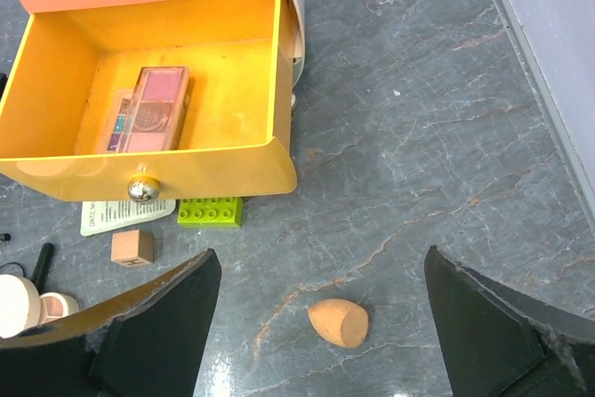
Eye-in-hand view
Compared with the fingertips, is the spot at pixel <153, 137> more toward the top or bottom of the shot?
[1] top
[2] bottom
[1]
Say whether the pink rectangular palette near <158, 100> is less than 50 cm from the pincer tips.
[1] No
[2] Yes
[2]
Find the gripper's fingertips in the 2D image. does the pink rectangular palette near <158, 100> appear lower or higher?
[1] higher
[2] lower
[1]
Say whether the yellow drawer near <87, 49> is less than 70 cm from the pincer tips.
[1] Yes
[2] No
[1]
